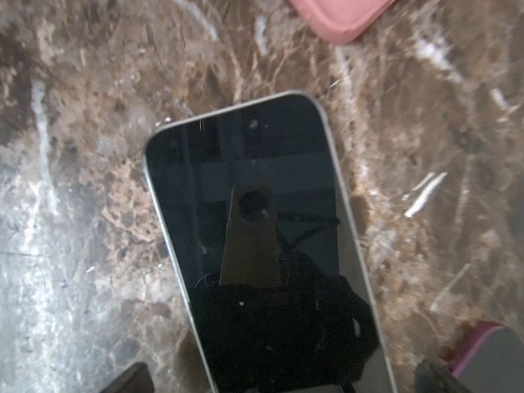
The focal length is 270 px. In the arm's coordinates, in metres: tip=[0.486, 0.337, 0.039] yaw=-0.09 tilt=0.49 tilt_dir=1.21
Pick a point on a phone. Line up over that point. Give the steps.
Phone: at (244, 180)
Going straight down, the gripper lands at: (276, 355)
Gap right in the image ~ -0.012 m
Gap up in the image ~ 0.065 m
Image right, in the arm's axes = (cos(yaw), sin(yaw)) = (cos(-0.09), sin(-0.09)) = (0.996, -0.090)
Image up, in the arm's axes = (-sin(yaw), cos(yaw)) = (0.090, 0.996)
Move = gap right * image right + gap up * image up = -0.012 * (0.996, -0.090) + 0.065 * (0.090, 0.996) = (-0.006, 0.066) m
Target = tip + move = (0.486, 0.337) + (-0.006, 0.066) = (0.480, 0.403) m
Length of the move = sqrt((-0.006)**2 + 0.066**2) = 0.066 m
Lined up already (within 0.02 m)? 0.066 >= 0.02, so no
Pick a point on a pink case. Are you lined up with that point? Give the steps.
Pink case: at (338, 7)
Going straight down, the gripper lands at: (276, 355)
Gap right in the image ~ 0.027 m
Gap up in the image ~ 0.134 m
Image right, in the arm's axes = (cos(yaw), sin(yaw)) = (cos(-0.09), sin(-0.09)) = (0.996, -0.090)
Image up, in the arm's axes = (-sin(yaw), cos(yaw)) = (0.090, 0.996)
Move = gap right * image right + gap up * image up = 0.027 * (0.996, -0.090) + 0.134 * (0.090, 0.996) = (0.039, 0.131) m
Target = tip + move = (0.486, 0.337) + (0.039, 0.131) = (0.525, 0.468) m
Length of the move = sqrt(0.039**2 + 0.131**2) = 0.137 m
Lined up (within 0.02 m)? 0.137 >= 0.02, so no
